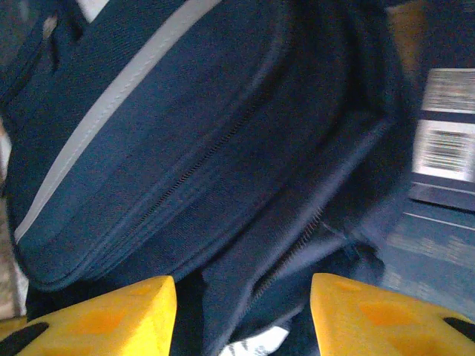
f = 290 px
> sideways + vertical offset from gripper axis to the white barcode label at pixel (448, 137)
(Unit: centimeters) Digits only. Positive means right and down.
[+12.5, -2.1]
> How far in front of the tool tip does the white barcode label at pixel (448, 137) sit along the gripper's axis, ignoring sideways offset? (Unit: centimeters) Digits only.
9.6
